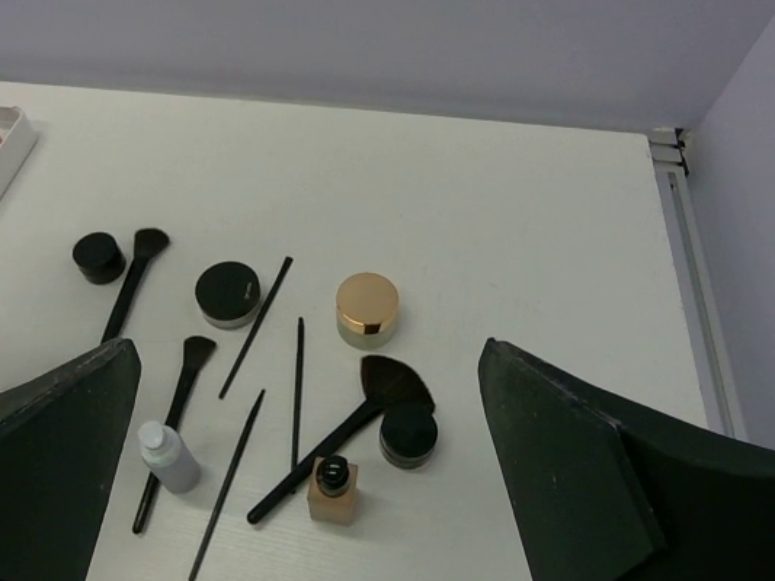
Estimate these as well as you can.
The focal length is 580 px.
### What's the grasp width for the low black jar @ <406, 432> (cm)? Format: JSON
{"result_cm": 4.4}

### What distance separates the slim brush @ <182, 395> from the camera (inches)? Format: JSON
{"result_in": 19.8}

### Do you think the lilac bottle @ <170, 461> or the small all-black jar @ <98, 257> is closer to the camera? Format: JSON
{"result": "lilac bottle"}

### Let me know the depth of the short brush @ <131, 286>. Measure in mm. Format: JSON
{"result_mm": 571}

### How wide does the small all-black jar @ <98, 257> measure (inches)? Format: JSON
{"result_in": 1.7}

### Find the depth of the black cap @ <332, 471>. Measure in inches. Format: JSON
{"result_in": 15.0}

